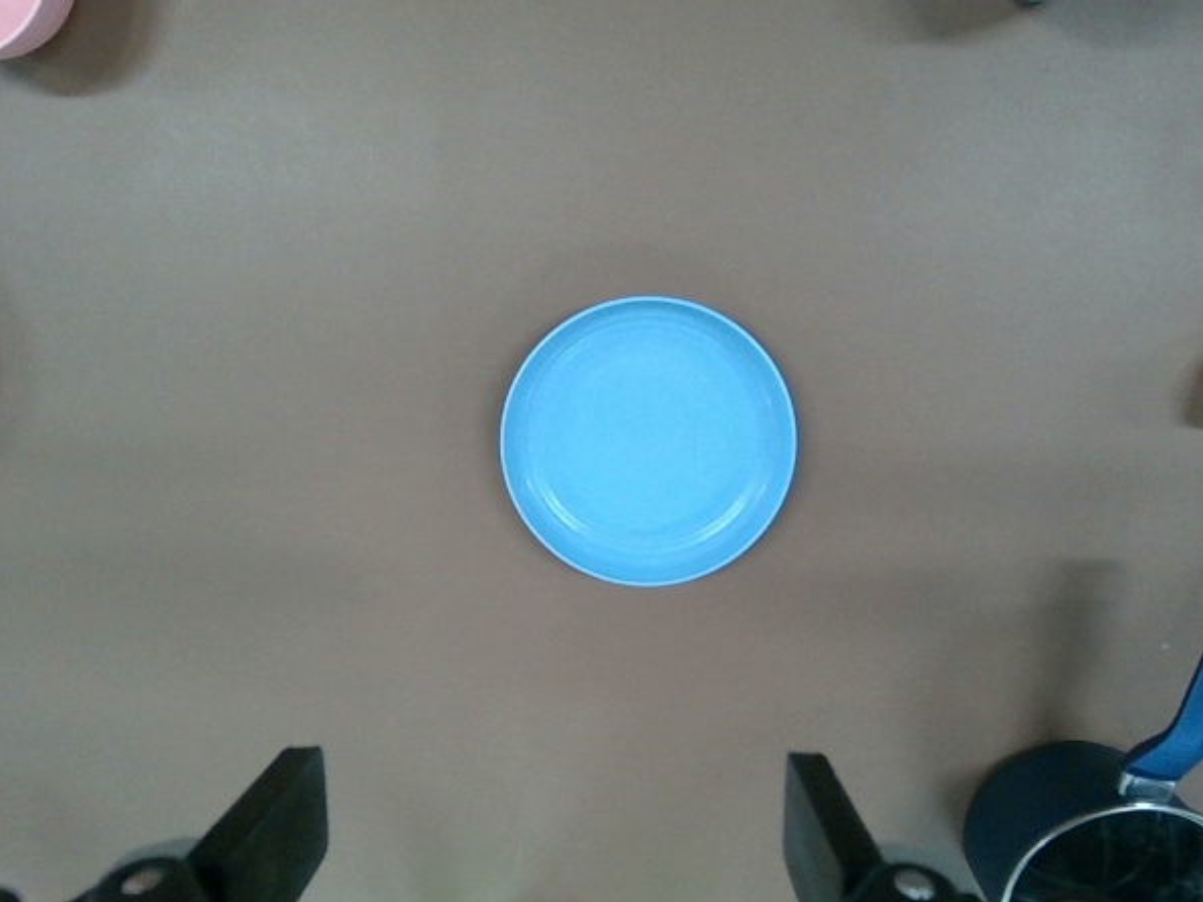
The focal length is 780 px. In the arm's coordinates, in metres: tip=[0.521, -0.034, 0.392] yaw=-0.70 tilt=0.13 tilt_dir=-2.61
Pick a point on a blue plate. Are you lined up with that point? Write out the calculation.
Blue plate: pixel (650, 440)
Spot straight below the gripper: (617, 440)
Error right in the image ~ 0.023 m
Error up in the image ~ -0.001 m
Image right, in the arm's axes = (cos(yaw), sin(yaw)) = (cos(-0.70), sin(-0.70)) = (0.765, -0.644)
Image up, in the arm's axes = (-sin(yaw), cos(yaw)) = (0.644, 0.765)
Move = error right * image right + error up * image up = 0.023 * (0.765, -0.644) + (-0.001) * (0.644, 0.765) = (0.017, -0.016) m
Target = tip + move = (0.521, -0.034) + (0.017, -0.016) = (0.538, -0.050) m
Length of the move = sqrt(0.017**2 + (-0.016)**2) = 0.023 m
Lined up (within 0.02 m)? 0.023 >= 0.02, so no
